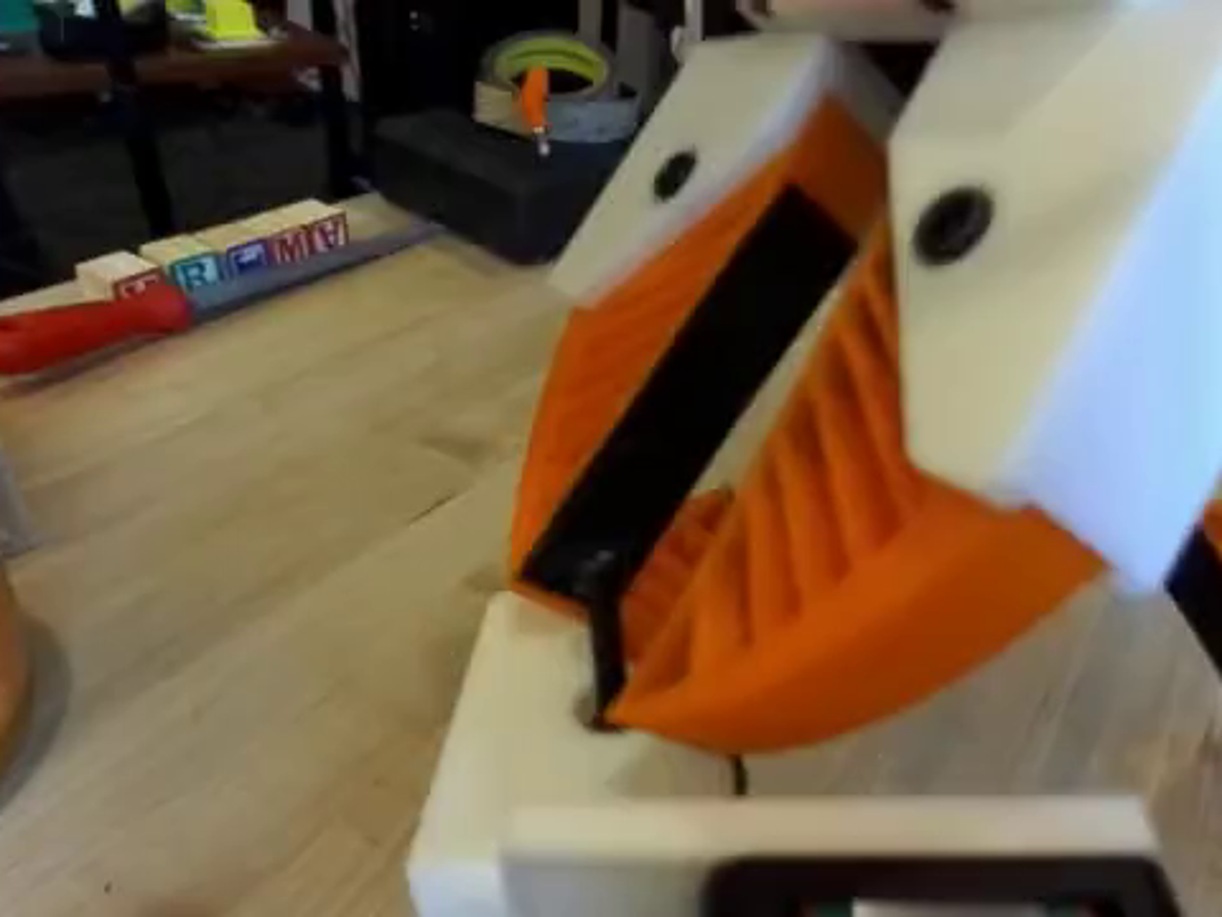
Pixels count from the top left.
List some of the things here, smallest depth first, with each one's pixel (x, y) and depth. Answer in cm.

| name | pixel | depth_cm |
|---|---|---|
| wooden letter block | [113, 273] | 51.6 |
| wooden letter block | [192, 263] | 54.5 |
| wooden letter block | [243, 245] | 56.7 |
| black box | [492, 187] | 62.8 |
| roll of tape | [602, 110] | 68.8 |

